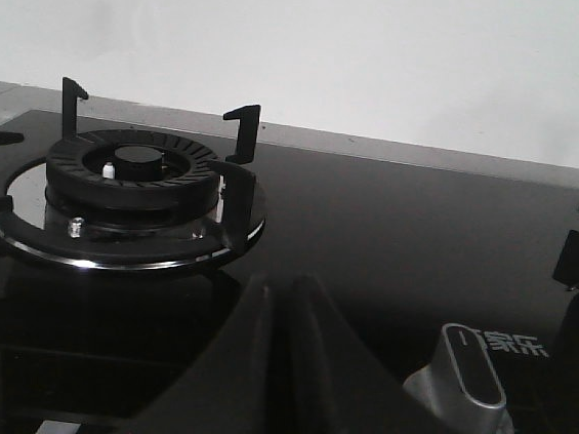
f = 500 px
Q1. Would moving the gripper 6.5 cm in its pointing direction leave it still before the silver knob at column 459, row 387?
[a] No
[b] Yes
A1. a

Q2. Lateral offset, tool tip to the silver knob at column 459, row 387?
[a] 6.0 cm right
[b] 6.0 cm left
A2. a

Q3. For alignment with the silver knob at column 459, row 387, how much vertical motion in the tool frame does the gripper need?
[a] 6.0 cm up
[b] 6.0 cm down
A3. b

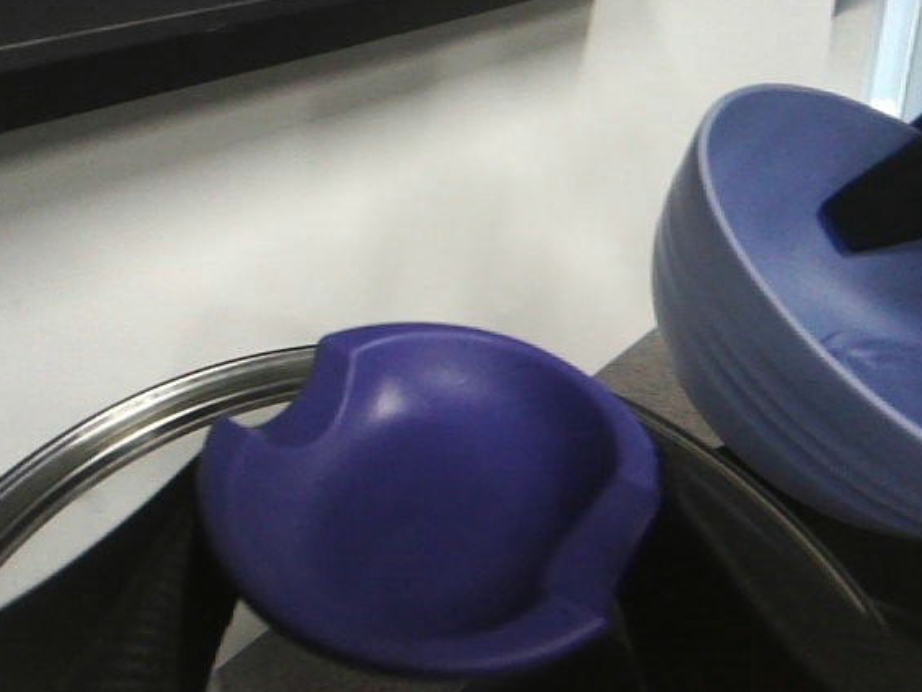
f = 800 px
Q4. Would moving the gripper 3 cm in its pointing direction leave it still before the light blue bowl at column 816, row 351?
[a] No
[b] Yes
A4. b

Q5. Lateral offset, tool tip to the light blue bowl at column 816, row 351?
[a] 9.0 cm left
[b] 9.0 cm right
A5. b

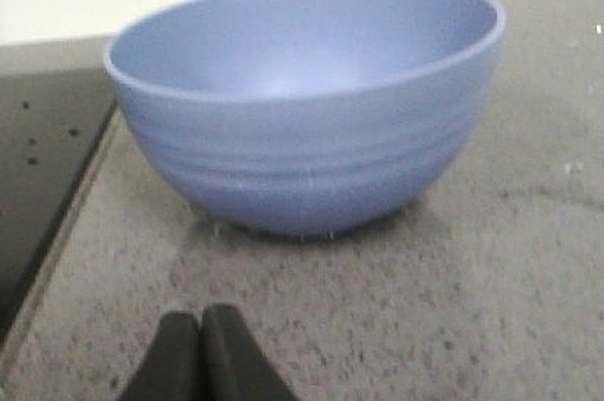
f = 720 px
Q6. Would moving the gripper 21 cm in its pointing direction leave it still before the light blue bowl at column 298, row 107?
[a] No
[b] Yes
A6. a

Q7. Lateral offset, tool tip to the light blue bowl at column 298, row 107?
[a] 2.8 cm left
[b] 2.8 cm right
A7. b

